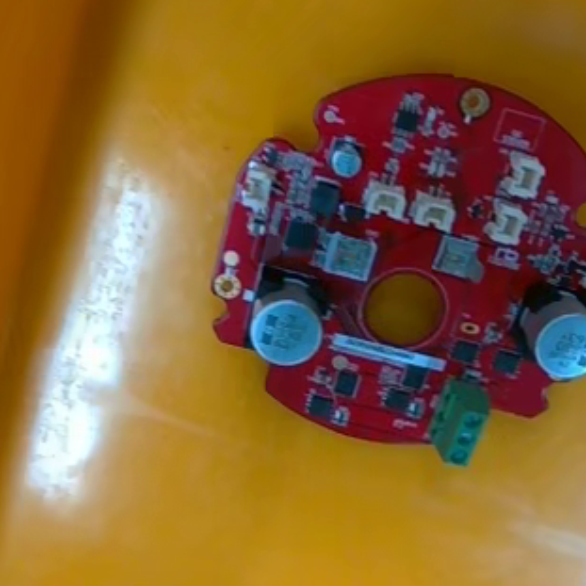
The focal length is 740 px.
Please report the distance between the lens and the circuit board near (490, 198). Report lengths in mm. 165 mm
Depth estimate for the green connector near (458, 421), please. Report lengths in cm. 17.2 cm
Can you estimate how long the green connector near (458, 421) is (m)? 0.020 m
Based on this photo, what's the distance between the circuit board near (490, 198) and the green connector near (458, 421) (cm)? 5.2 cm
